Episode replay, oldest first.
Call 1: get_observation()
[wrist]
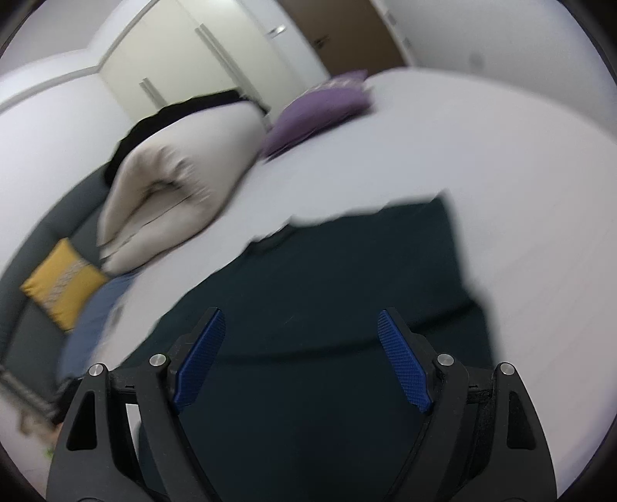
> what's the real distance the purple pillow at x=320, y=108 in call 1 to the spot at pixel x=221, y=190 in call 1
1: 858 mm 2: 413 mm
2
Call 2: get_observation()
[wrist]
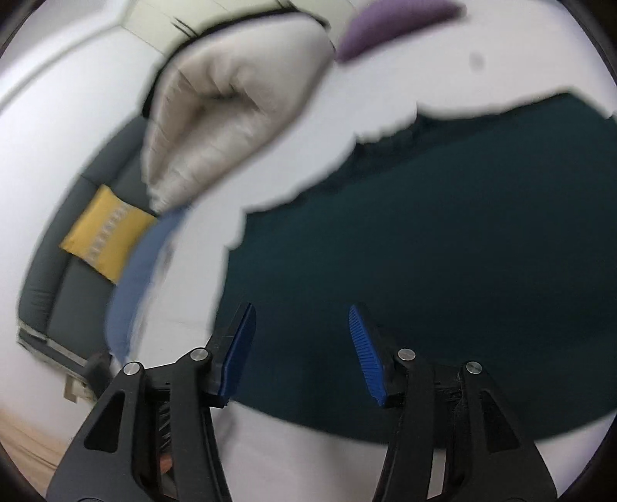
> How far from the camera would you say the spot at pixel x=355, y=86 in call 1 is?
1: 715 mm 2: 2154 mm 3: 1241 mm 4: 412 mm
1
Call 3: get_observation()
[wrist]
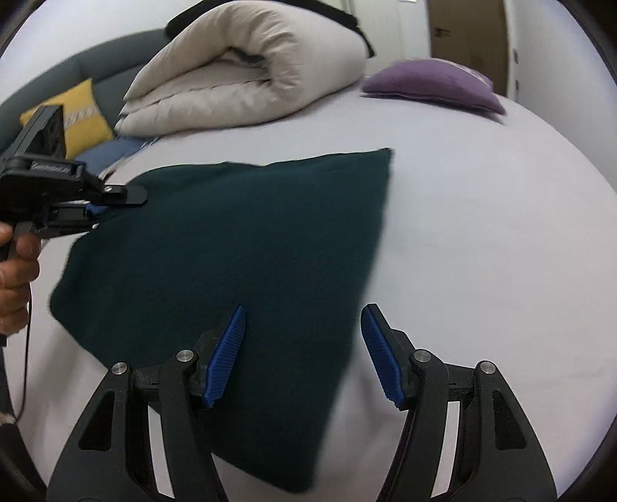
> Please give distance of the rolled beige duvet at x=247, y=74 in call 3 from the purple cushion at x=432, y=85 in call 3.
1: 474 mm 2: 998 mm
1
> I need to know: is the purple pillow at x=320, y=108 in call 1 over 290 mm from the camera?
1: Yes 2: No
1
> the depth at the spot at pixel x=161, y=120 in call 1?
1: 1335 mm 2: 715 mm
2
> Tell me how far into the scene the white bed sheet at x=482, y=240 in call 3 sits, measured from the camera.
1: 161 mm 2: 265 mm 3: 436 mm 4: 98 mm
1
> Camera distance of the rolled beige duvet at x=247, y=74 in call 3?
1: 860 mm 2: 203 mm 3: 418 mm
3
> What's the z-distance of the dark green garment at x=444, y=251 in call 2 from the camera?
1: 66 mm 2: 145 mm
2
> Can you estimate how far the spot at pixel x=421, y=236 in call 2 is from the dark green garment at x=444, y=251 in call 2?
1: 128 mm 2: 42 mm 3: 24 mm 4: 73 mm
3
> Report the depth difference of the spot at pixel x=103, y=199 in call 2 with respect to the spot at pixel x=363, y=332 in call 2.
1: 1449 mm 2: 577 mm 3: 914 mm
3
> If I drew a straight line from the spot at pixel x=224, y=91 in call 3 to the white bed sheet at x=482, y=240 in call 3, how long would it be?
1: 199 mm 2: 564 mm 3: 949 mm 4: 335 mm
2
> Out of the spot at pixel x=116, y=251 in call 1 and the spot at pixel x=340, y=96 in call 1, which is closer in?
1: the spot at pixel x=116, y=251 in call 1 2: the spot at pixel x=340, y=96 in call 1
2
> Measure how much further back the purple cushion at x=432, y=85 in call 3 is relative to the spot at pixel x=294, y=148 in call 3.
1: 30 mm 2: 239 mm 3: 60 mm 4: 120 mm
4
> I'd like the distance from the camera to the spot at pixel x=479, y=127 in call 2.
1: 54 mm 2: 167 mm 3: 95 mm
2
